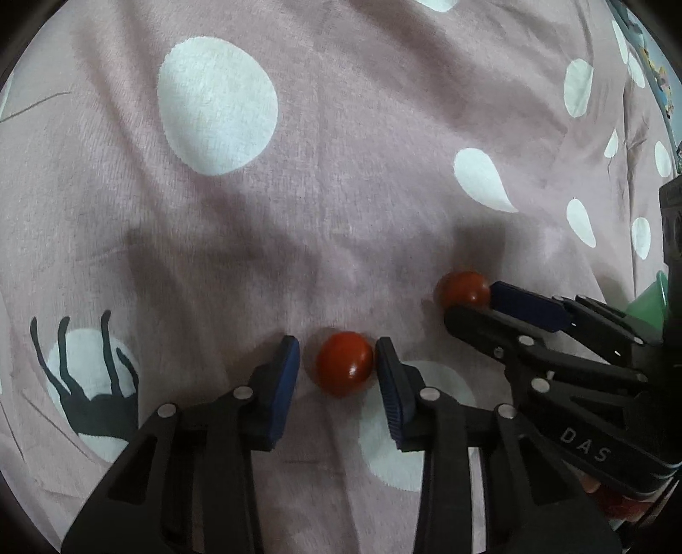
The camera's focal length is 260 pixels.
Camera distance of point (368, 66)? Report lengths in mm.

121 millimetres

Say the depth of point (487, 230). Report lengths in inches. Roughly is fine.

6 inches

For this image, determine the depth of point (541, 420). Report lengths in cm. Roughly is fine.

5 centimetres

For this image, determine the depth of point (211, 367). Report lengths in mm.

92 millimetres

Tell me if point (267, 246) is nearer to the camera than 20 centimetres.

yep

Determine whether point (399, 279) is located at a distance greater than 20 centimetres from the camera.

nope

